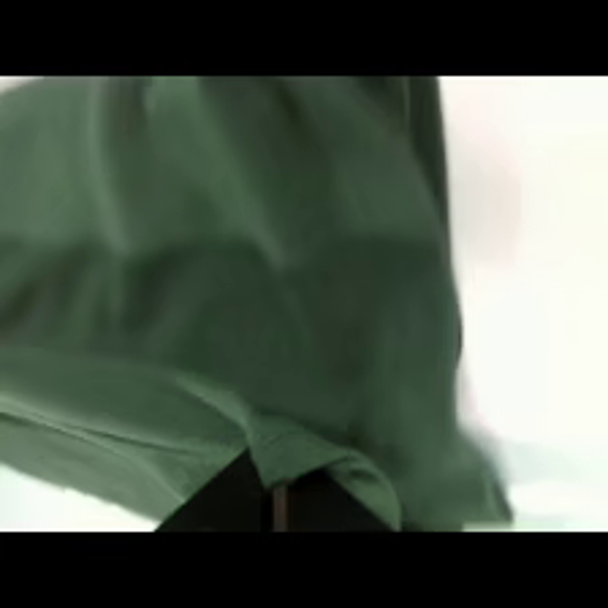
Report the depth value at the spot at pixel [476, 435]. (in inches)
7.8 inches

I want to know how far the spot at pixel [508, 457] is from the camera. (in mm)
195 millimetres

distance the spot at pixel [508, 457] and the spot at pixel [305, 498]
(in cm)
8.1 centimetres

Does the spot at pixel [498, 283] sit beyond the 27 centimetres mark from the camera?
no

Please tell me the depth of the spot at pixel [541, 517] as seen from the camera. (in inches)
7.7 inches

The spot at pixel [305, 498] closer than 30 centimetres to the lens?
yes

